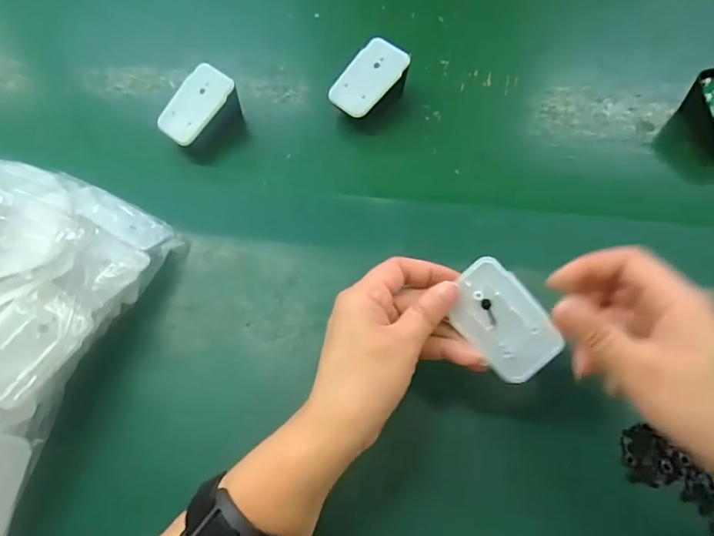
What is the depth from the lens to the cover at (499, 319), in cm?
29.4
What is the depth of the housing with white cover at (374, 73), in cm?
42.7
